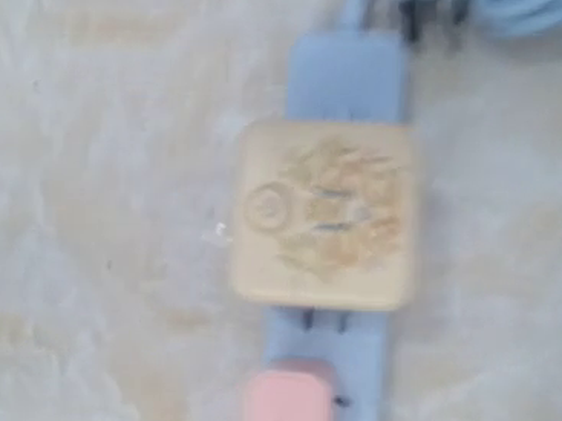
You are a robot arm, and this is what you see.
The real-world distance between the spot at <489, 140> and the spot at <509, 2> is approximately 56 millimetres.
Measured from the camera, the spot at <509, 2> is 281 millimetres away.
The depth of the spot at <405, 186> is 227 millimetres.
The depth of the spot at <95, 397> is 326 millimetres.
